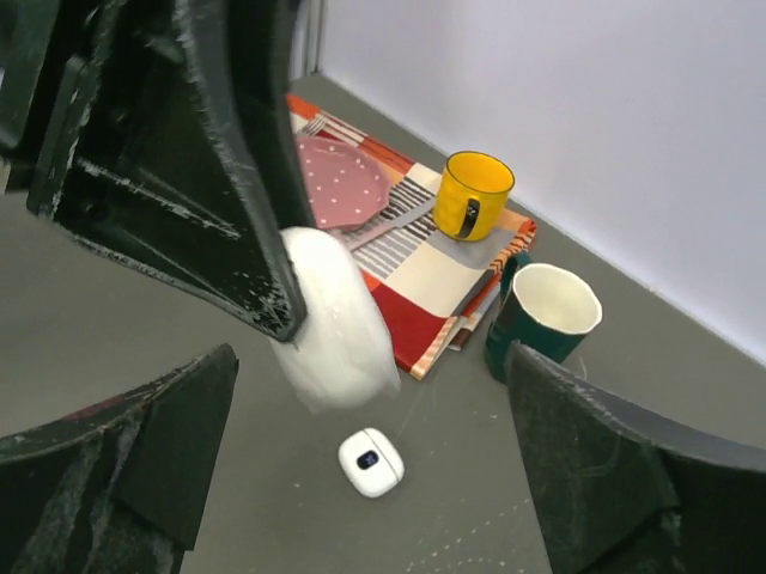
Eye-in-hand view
Compared with the fingertips, the green mug near 548,311 sits off to the side by 16.6 centimeters right.
The z-distance from the camera to the green mug near 548,311 is 45.7 centimeters.
